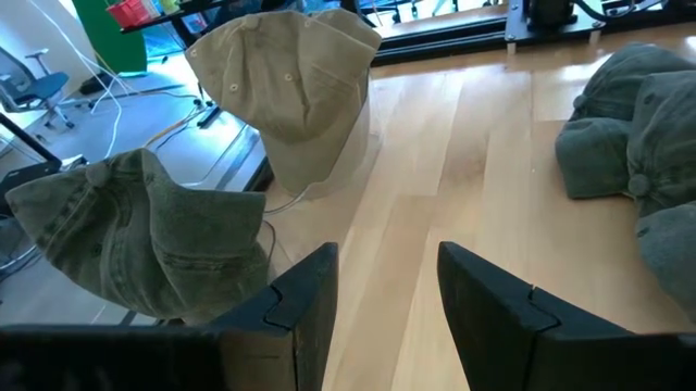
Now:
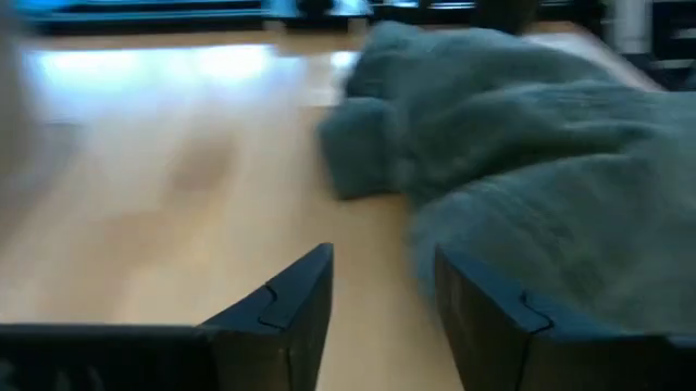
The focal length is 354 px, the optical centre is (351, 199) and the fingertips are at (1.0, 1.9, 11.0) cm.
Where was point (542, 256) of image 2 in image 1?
out of view
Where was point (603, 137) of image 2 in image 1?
out of view
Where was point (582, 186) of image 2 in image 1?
out of view
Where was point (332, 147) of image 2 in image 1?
[564, 156]
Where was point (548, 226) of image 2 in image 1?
out of view
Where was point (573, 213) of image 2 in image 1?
out of view
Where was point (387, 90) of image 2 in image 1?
[624, 111]
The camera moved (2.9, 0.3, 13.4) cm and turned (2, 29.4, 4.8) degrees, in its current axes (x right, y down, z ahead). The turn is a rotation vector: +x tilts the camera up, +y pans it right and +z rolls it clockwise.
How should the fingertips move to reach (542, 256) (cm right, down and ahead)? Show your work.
Match in image 1: out of view, so can't triangulate
Estimated depth ≈ 13.2 cm
Right of the camera = (x - centre x) * depth / focal length = (542 - 351) * 13.2 / 354 = 7.1 cm
Down from the camera = (y - centre y) * depth / focal length = (256 - 199) * 13.2 / 354 = 2.1 cm
From the fingertips = (right, down, depth) - fingertips = (7.1, 2.1, 13.2) - (1.0, 1.9, 11.0) = (6.1, 0.2, 2.2) cm
Would the fingertips close on that exact spot? no
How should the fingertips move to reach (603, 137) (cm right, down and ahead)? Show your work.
Match in image 1: out of view, so can't triangulate
Estimated depth ≈ 14.1 cm
Right of the camera ≈ 10.2 cm
Down from the camera ≈ -2.5 cm
From the fingertips = (right, down, depth) - fingertips = (10.2, -2.5, 14.1) - (1.0, 1.9, 11.0) = (9.2, -4.4, 3.1) cm
Would the fingertips close on that exact spot? no
